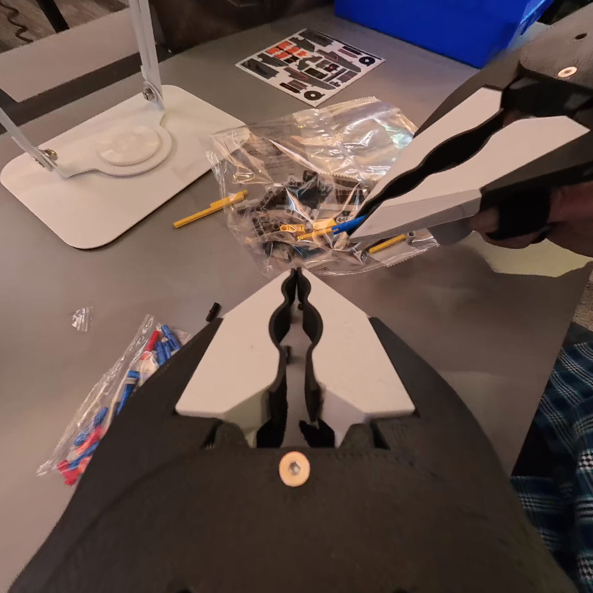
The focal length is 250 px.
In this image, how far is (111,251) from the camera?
22.3 cm

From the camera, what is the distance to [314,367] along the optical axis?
0.075 meters

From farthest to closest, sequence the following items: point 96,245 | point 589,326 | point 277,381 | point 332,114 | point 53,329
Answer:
point 589,326 → point 332,114 → point 96,245 → point 53,329 → point 277,381

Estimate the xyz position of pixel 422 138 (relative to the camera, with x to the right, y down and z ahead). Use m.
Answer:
(0.071, -0.090, 0.141)

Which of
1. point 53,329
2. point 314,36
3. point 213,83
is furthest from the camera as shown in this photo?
point 314,36

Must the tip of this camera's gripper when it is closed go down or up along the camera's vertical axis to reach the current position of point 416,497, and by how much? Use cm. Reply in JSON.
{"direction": "down", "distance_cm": 5.2}

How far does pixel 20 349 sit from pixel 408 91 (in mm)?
500

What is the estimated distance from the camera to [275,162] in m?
0.257

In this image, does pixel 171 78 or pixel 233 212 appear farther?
pixel 171 78

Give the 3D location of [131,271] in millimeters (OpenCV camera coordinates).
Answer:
(-143, -22, 215)

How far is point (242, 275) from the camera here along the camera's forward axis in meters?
0.216

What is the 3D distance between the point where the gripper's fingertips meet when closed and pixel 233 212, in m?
0.124

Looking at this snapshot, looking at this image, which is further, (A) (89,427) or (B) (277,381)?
(A) (89,427)

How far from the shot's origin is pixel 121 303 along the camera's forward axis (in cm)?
20.3

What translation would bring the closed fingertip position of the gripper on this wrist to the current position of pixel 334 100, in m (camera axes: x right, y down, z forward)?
(0.049, -0.241, 0.173)

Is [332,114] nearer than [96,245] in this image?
No

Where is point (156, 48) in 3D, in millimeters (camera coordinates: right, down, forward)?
(-209, -371, 372)

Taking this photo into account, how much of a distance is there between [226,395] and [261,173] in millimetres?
243

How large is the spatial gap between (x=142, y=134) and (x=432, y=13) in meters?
0.428

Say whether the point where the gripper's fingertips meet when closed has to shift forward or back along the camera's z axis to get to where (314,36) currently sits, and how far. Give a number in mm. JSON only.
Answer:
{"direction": "forward", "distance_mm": 242}

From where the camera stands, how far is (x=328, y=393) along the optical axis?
0.068 m

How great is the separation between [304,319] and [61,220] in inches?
10.52

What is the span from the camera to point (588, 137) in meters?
0.097

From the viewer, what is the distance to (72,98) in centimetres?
31.7

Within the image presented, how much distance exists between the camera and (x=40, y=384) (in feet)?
0.578

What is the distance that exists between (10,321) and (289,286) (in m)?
0.234

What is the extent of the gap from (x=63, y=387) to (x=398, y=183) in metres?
0.259
